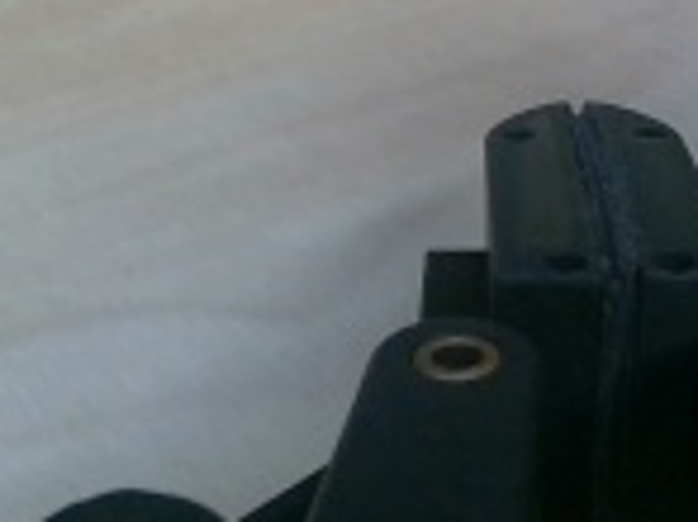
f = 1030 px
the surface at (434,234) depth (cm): 14
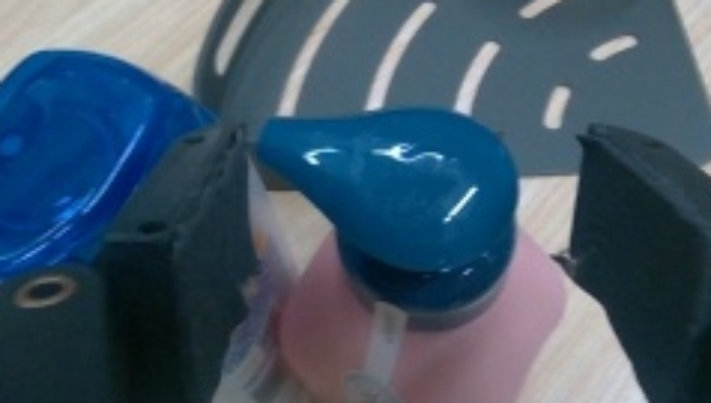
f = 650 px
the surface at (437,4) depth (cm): 32
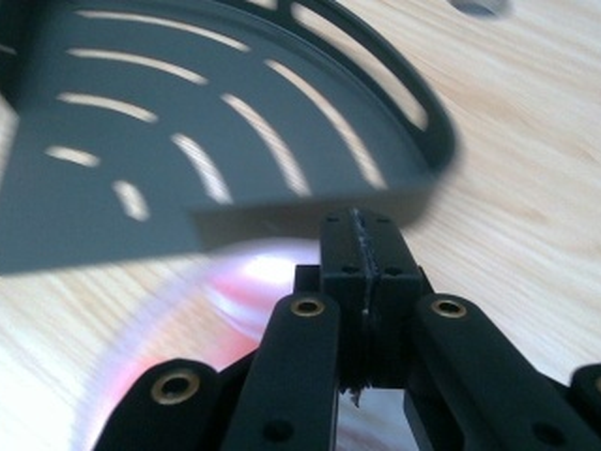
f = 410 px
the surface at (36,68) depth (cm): 25
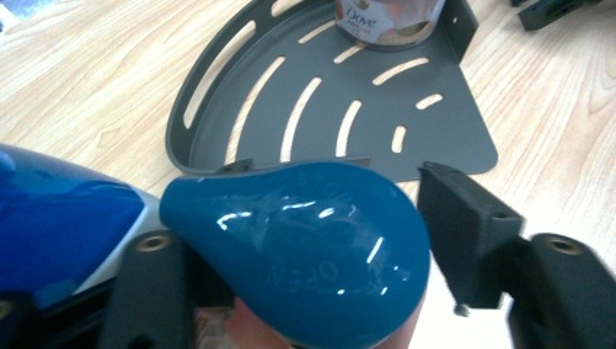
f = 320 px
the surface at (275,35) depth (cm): 29
